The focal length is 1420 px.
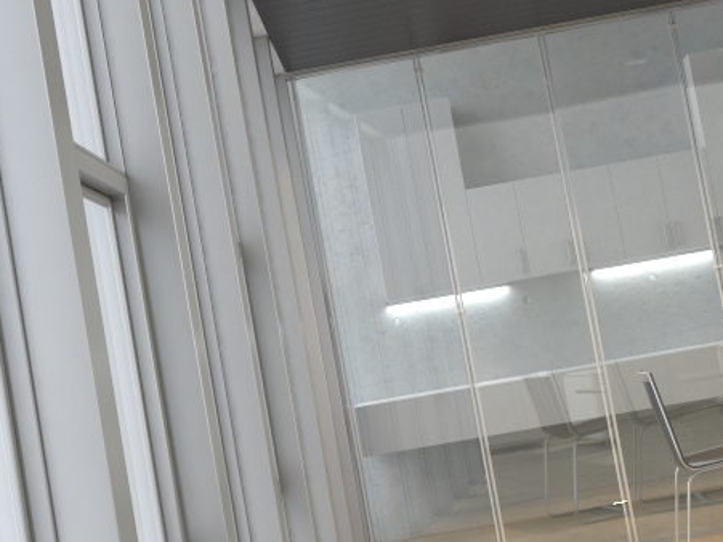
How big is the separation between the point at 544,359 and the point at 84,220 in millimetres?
5523

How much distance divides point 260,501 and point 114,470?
1.80m

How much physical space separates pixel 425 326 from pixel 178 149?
375 centimetres

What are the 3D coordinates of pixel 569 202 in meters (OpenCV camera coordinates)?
(1.08, -0.35, 7.36)

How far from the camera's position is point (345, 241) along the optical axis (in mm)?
7381

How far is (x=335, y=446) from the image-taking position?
6381 mm

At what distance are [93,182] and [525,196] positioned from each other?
502cm

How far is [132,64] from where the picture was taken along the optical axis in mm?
2796

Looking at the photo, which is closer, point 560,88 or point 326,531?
point 326,531

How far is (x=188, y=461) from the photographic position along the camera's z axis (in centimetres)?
275

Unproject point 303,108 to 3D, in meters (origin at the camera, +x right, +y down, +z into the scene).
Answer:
(-0.30, -0.85, 7.43)

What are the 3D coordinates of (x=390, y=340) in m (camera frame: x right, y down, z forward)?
(0.15, 0.36, 7.33)

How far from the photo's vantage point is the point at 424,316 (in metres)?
7.31

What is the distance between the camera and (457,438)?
7269mm

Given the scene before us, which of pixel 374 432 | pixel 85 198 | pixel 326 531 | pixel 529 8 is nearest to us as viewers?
pixel 85 198

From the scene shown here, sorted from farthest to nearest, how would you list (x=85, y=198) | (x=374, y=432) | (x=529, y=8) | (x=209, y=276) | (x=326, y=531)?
(x=374, y=432)
(x=529, y=8)
(x=326, y=531)
(x=209, y=276)
(x=85, y=198)

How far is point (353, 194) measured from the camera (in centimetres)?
738

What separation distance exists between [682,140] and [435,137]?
1.26 metres

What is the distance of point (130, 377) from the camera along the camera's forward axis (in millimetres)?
2659

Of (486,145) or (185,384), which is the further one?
(486,145)

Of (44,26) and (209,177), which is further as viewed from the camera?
(209,177)

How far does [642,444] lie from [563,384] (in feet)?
1.65

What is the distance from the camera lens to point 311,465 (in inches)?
215
